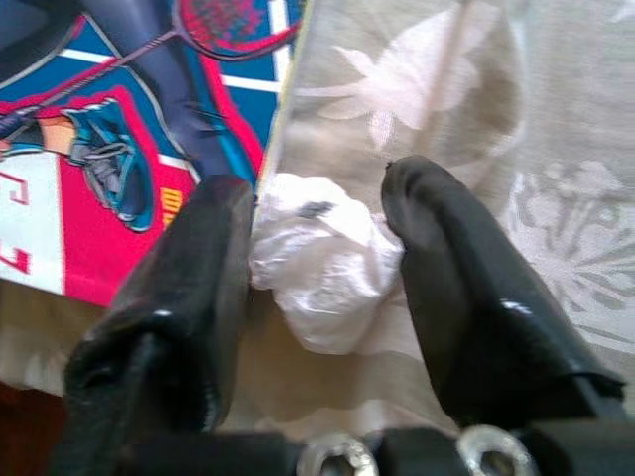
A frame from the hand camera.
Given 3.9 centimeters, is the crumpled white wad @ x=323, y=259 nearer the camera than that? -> Nope.
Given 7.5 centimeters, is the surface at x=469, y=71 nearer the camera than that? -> Nope.
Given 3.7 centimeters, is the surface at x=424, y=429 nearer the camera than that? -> Nope.
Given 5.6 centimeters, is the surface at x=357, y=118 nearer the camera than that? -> Nope.
